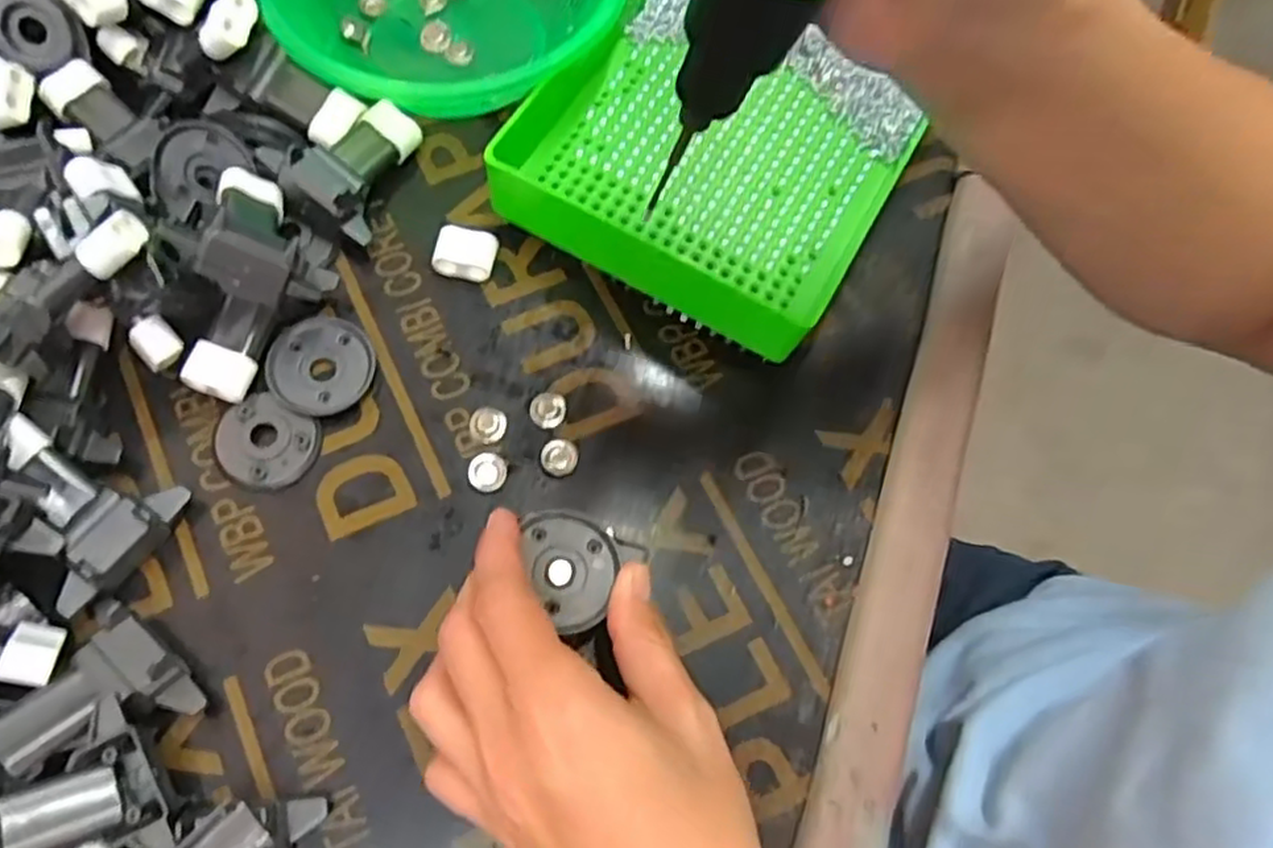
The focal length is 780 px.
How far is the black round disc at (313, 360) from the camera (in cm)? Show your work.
Endpoints: (264, 367), (376, 366)
Actual span: about 4.6 cm
Apparent span = sqrt((376 - 264)^2 + (367 - 366)^2) = 112 px
Depth = focal length * actual span / apparent span = 780 * 4.6 / 112 = 32.0 cm
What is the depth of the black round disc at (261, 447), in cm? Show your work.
Endpoints: (213, 441), (321, 441)
Actual span: about 4.3 cm
Apparent span = 321 - 213 = 108 px
Depth = focal length * actual span / apparent span = 780 * 4.3 / 108 = 31.1 cm
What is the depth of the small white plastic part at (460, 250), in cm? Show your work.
Endpoints: (433, 248), (496, 262)
Actual span: about 2.8 cm
Apparent span = sqrt((496 - 433)^2 + (262 - 248)^2) = 65 px
Depth = focal length * actual span / apparent span = 780 * 2.8 / 65 = 33.6 cm
